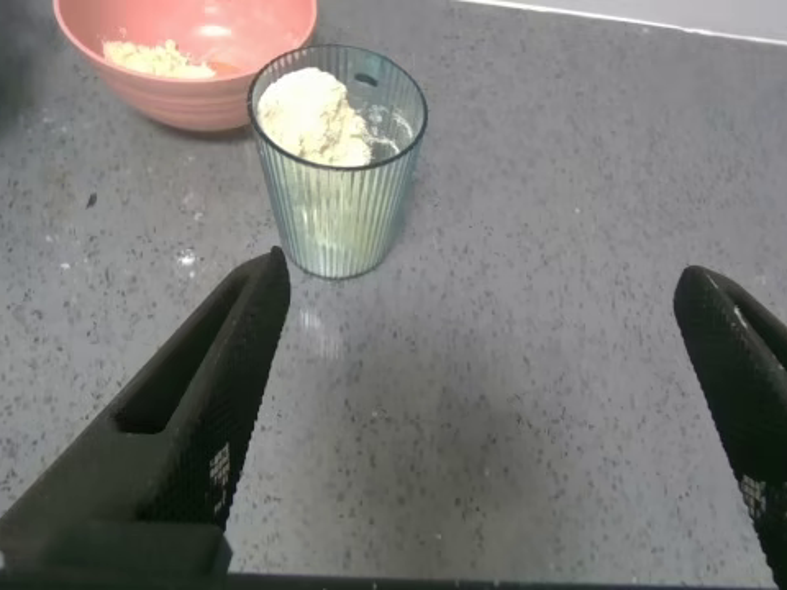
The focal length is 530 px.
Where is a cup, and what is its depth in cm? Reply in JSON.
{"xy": [340, 181], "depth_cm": 24.2}
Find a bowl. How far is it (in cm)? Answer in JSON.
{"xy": [186, 48], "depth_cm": 38.3}
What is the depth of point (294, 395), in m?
0.29
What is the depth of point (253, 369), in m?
0.10
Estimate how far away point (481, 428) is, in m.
0.30
